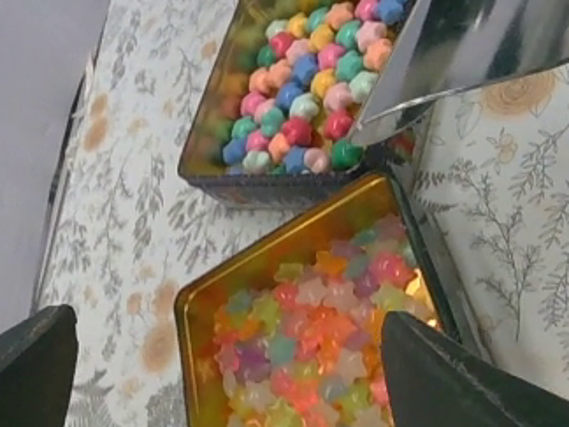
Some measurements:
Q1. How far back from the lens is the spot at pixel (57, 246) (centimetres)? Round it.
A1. 68 centimetres

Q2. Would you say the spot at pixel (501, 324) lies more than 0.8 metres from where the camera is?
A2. No

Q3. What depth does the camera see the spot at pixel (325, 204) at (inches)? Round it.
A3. 16 inches

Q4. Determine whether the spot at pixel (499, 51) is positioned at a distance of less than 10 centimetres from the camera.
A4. No

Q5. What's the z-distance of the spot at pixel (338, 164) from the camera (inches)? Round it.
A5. 19 inches

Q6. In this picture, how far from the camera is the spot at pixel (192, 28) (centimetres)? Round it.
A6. 69 centimetres

